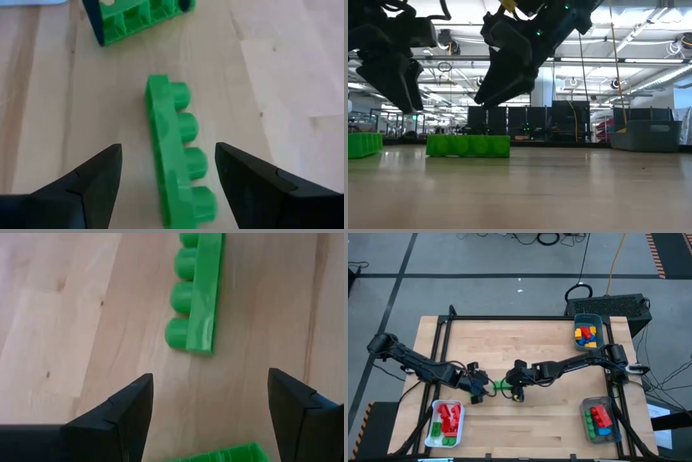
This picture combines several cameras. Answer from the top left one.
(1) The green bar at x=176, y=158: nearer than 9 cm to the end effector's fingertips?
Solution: Yes.
